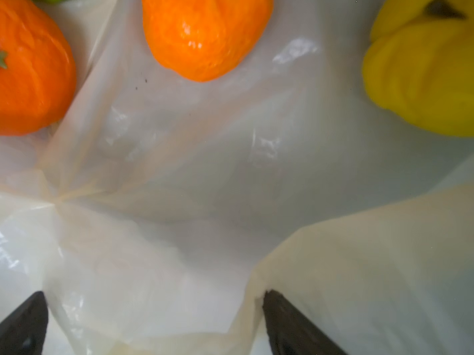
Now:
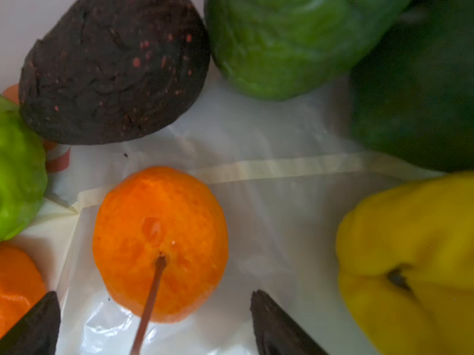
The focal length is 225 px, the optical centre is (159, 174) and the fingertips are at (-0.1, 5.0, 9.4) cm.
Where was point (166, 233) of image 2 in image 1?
out of view
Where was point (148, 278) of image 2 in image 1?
out of view
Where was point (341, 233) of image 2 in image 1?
[384, 6]
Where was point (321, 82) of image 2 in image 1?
out of view
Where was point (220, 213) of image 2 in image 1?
out of view
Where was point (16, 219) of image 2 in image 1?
out of view
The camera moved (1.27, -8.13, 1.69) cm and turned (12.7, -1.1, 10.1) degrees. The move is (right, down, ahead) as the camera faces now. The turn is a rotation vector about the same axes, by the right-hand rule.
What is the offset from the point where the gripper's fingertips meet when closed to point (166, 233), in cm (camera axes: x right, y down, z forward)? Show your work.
Match in image 1: out of view, so can't triangulate
Estimated depth: about 8.3 cm
Right of the camera: about 0.3 cm
Down from the camera: about 2.0 cm
From the fingertips = (right, down, depth) - fingertips = (0.3, 2.0, 8.3) - (-0.1, 5.0, 9.4) = (0.4, -3.0, -1.1) cm
If I closed now, would that point be between the fingertips? no
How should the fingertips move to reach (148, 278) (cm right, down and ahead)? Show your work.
Match in image 1: out of view, so can't triangulate
Estimated depth: about 8.3 cm
Right of the camera: about -0.4 cm
Down from the camera: about 3.6 cm
From the fingertips = (right, down, depth) - fingertips = (-0.4, 3.6, 8.3) - (-0.1, 5.0, 9.4) = (-0.3, -1.4, -1.1) cm
If I closed now, would that point be between the fingertips? maybe
